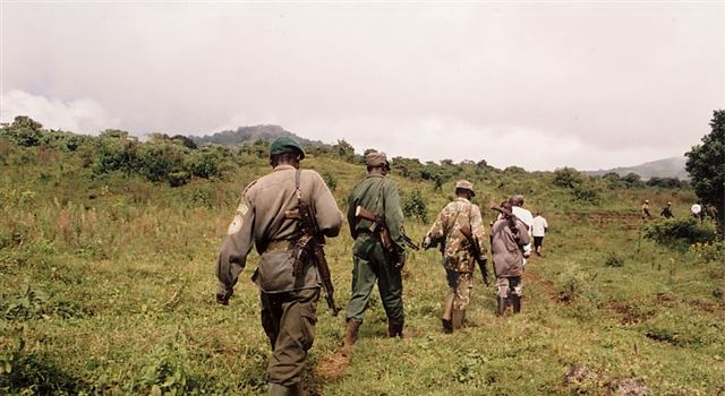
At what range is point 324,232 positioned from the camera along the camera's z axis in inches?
176

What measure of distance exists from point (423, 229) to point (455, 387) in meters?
13.4

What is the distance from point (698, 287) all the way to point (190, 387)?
36.6ft

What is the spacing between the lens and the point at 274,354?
421 centimetres

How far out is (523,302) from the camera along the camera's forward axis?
10070 mm

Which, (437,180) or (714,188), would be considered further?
(437,180)

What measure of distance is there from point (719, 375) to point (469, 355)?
2.56 m

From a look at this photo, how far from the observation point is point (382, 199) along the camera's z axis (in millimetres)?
6348

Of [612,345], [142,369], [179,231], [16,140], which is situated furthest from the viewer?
[16,140]

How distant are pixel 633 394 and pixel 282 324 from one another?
3.00m

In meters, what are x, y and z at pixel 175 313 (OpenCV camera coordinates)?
(-2.62, 1.62, 7.26)

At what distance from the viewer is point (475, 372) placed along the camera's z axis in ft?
17.2

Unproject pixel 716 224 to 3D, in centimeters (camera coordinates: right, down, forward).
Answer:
(1291, 97, 1892)

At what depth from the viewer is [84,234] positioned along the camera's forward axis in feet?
34.7

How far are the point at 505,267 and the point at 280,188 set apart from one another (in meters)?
5.27

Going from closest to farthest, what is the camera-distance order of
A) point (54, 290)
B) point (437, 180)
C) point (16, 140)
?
point (54, 290) → point (16, 140) → point (437, 180)

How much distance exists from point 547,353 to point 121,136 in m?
25.9

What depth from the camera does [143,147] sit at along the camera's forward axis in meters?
21.8

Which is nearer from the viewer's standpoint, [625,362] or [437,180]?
[625,362]

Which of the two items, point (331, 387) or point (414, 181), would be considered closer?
point (331, 387)

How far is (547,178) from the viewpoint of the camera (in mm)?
39281

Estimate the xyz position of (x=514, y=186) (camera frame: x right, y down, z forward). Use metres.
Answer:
(10.59, -0.83, 36.06)

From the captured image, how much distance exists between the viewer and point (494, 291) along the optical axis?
1080 centimetres
